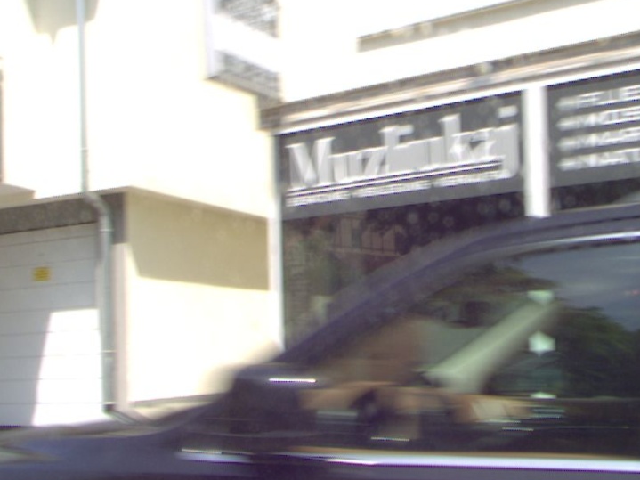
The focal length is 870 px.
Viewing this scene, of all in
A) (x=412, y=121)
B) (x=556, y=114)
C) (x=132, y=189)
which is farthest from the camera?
(x=132, y=189)

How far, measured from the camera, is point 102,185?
30.7 feet

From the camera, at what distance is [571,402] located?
3083 millimetres

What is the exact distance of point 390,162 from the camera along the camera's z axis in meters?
6.70

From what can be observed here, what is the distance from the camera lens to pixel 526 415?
320cm

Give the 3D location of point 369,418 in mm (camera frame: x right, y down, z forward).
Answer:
(137, 468, 2344)

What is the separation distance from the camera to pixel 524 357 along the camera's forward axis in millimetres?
3121

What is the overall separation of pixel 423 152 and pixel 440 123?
0.77 feet

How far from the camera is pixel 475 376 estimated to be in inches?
126

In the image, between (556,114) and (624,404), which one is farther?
(556,114)

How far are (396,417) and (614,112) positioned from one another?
4.11m

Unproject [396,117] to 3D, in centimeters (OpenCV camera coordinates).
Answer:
(59, -88, 674)

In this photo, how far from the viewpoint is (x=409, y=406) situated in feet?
8.15

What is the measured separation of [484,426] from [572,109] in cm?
351

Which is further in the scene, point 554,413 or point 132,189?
point 132,189

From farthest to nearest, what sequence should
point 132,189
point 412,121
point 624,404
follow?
point 132,189 > point 412,121 > point 624,404

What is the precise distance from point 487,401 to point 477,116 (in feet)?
11.2

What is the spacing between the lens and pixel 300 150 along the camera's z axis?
714 centimetres

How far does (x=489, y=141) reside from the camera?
6275mm

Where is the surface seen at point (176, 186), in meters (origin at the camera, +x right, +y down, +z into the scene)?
(-1.58, -0.56, 9.85)

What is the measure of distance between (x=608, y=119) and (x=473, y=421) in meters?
3.56

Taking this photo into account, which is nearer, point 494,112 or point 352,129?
point 494,112

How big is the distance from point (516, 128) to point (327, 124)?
157 centimetres
